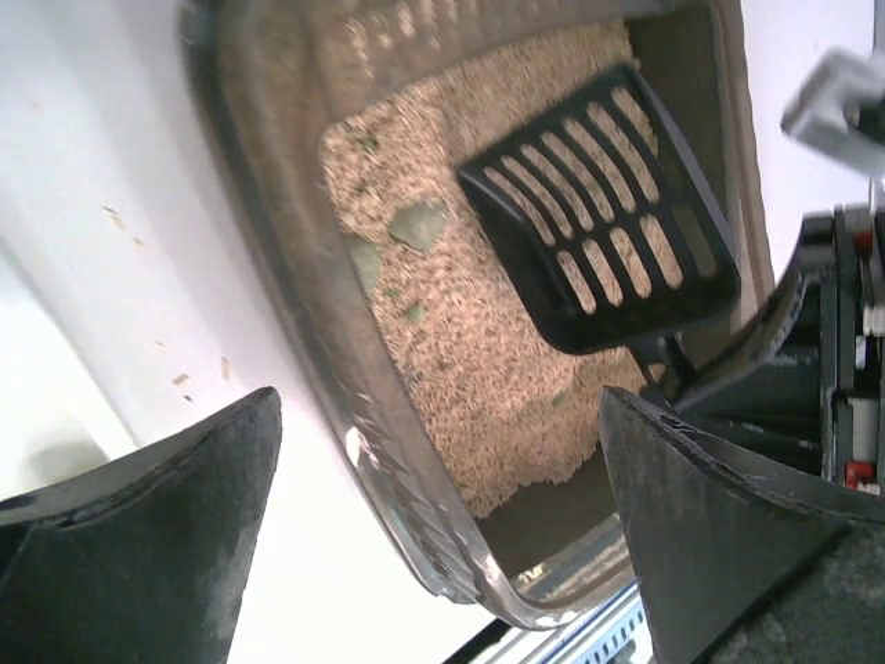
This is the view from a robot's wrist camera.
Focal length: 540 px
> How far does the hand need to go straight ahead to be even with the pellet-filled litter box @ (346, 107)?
Around 10.4 cm forward.
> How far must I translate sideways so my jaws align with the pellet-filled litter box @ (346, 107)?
3.3 cm left to line up with the pellet-filled litter box @ (346, 107).
